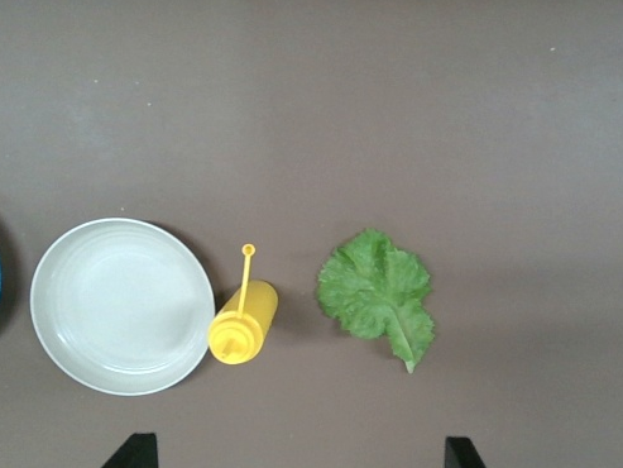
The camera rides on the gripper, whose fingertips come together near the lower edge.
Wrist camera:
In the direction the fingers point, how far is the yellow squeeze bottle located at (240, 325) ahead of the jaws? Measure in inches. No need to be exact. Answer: 10 inches
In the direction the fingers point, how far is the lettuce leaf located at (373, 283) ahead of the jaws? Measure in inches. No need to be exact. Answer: 15 inches
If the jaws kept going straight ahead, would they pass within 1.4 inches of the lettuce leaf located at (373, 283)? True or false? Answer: false
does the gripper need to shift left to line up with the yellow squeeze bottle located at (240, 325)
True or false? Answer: true
